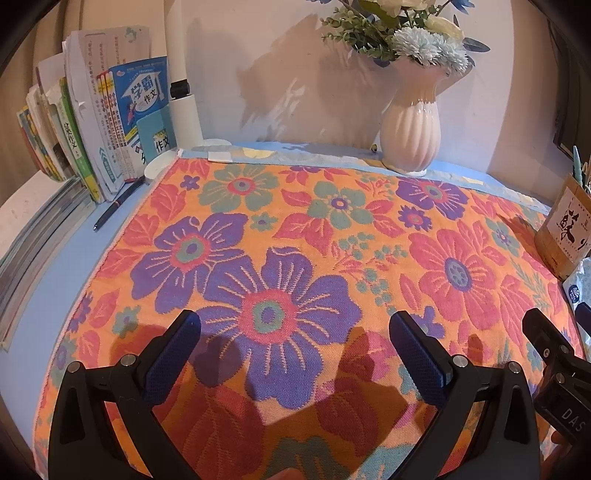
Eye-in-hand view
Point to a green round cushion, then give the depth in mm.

The camera can't see the green round cushion from here.

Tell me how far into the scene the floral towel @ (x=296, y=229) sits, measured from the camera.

About 201mm

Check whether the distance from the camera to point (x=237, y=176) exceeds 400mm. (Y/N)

N

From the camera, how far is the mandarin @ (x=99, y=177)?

No mandarin in view, so I can't say.

